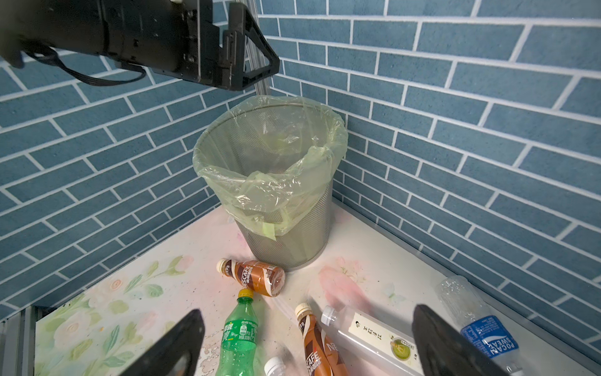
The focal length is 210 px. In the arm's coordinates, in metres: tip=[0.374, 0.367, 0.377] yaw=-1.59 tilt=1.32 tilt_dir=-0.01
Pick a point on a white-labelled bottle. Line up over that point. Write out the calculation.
White-labelled bottle: at (385, 346)
Going straight down, the gripper lands: below the image
Offset right in the image ≈ 0.115 m
Offset up in the image ≈ 0.071 m
Image right, in the arm's axes = (cos(yaw), sin(yaw)) = (cos(-1.59), sin(-1.59)) = (-0.019, -1.000)
Image up, in the arm's axes = (-sin(yaw), cos(yaw)) = (1.000, -0.019)
Move = offset right × image right + offset up × image up = 0.115 × (-0.019, -1.000) + 0.071 × (1.000, -0.019) = (0.069, -0.116) m
Target = tip + move = (0.374, 0.367) + (0.069, -0.116) = (0.443, 0.251) m
Distance to move = √(0.069² + (-0.116)²) = 0.135 m
Lined up already (within 0.02 m)? 0.135 ≥ 0.02, so no
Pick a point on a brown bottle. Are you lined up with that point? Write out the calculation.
Brown bottle: at (261, 277)
Going straight down, the gripper lands: below the image
Offset right in the image ≈ -0.104 m
Offset up in the image ≈ 0.192 m
Image right, in the arm's axes = (cos(yaw), sin(yaw)) = (cos(-1.59), sin(-1.59)) = (-0.019, -1.000)
Image up, in the arm's axes = (-sin(yaw), cos(yaw)) = (1.000, -0.019)
Move = offset right × image right + offset up × image up = -0.104 × (-0.019, -1.000) + 0.192 × (1.000, -0.019) = (0.194, 0.100) m
Target = tip + move = (0.374, 0.367) + (0.194, 0.100) = (0.568, 0.467) m
Distance to move = √(0.194² + 0.100²) = 0.218 m
Lined up (within 0.02 m)? 0.218 ≥ 0.02, so no
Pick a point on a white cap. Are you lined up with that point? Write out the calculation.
White cap: at (274, 364)
Going straight down, the gripper lands: below the image
Offset right in the image ≈ -0.070 m
Offset up in the image ≈ 0.058 m
Image right, in the arm's axes = (cos(yaw), sin(yaw)) = (cos(-1.59), sin(-1.59)) = (-0.019, -1.000)
Image up, in the arm's axes = (-sin(yaw), cos(yaw)) = (1.000, -0.019)
Move = offset right × image right + offset up × image up = -0.070 × (-0.019, -1.000) + 0.058 × (1.000, -0.019) = (0.059, 0.069) m
Target = tip + move = (0.374, 0.367) + (0.059, 0.069) = (0.433, 0.436) m
Distance to move = √(0.059² + 0.069²) = 0.091 m
Lined up (within 0.02 m)? 0.091 ≥ 0.02, so no
